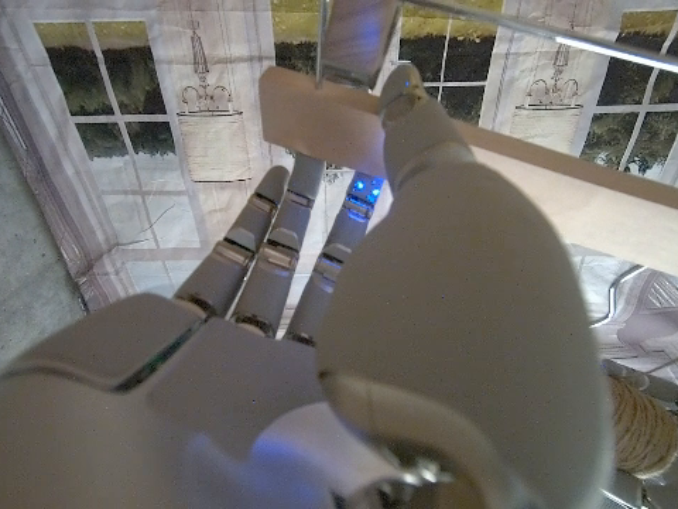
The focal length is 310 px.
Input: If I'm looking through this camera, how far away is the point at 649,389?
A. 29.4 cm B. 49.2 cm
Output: A. 29.4 cm
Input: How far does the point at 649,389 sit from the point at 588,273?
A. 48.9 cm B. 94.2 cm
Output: A. 48.9 cm
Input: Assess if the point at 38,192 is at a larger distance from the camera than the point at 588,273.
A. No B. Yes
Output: A. No
